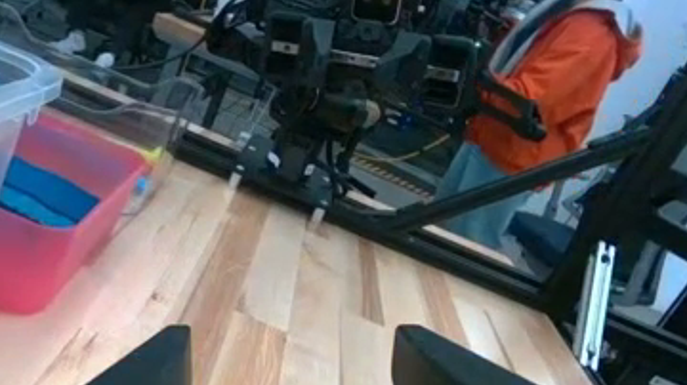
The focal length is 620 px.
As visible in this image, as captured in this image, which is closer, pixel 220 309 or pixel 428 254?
pixel 220 309

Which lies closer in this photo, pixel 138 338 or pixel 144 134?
pixel 138 338

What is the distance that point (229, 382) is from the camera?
37.8 cm

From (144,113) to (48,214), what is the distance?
33.7cm

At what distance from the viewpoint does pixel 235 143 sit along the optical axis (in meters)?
0.812

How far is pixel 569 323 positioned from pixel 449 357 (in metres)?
0.741

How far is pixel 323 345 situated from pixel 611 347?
1.536 ft

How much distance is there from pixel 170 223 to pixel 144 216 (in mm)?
25

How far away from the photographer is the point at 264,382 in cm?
39.5

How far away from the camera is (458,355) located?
93mm

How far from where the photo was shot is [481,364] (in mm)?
90

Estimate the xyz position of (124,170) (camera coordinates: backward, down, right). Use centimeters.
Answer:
(-48.8, -1.9, -17.8)

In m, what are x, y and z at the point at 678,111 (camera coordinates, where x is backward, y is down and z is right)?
(-0.717, -0.081, 0.343)

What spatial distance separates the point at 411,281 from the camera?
0.694 metres

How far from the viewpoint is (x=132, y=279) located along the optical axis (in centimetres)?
43.8

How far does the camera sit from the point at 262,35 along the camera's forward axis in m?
0.611

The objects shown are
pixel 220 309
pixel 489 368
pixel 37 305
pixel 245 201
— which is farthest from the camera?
pixel 245 201

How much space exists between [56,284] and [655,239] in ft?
2.341

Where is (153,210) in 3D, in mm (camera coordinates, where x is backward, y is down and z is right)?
(-565, 17, -179)

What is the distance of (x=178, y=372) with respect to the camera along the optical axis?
3.30 inches

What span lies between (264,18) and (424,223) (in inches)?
12.25

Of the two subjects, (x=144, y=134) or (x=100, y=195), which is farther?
(x=144, y=134)

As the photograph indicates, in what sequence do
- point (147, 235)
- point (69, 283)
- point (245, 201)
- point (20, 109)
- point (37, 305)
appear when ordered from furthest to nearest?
point (245, 201), point (147, 235), point (69, 283), point (37, 305), point (20, 109)
